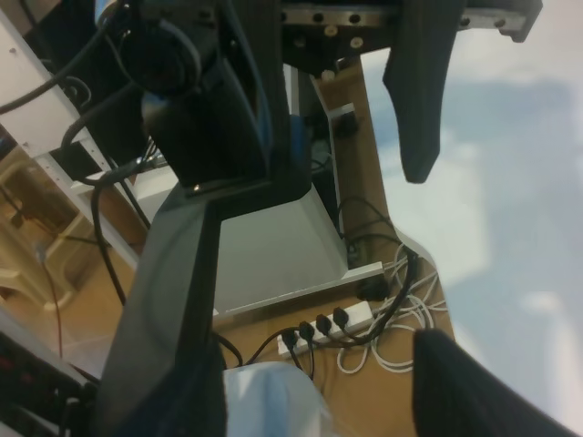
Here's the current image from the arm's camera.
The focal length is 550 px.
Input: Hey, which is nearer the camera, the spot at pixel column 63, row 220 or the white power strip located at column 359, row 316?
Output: white power strip located at column 359, row 316
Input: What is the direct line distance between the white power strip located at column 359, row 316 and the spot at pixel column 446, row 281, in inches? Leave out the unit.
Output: 22.2
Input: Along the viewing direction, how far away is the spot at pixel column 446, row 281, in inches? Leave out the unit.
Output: 12.1
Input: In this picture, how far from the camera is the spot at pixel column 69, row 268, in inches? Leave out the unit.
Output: 55.2
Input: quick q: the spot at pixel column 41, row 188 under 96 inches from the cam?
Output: Yep
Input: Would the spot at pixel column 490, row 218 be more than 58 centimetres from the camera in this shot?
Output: Nope
